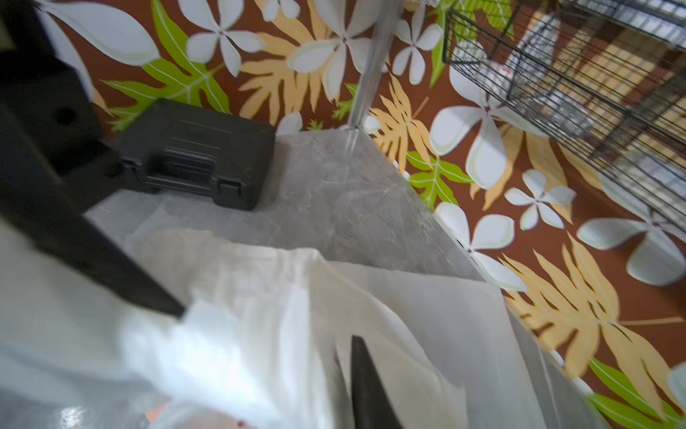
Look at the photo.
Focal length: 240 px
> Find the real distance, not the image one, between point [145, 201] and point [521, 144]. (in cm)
64.2
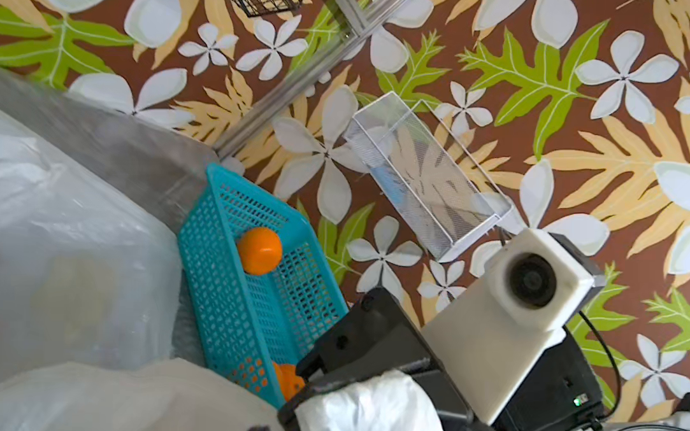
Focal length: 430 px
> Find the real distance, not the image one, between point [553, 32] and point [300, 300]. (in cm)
62.9
